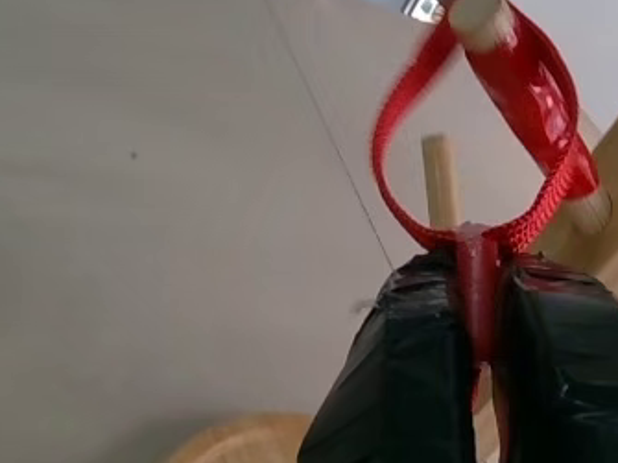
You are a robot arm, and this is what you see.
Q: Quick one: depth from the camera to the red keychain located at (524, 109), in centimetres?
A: 8.9 centimetres
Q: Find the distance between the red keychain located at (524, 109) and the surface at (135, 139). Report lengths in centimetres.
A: 29.3 centimetres
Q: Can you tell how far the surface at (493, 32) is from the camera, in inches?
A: 3.2 inches
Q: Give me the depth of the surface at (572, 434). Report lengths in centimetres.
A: 6.0 centimetres
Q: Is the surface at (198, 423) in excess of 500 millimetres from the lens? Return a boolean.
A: false
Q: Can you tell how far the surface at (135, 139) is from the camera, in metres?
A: 0.360 metres
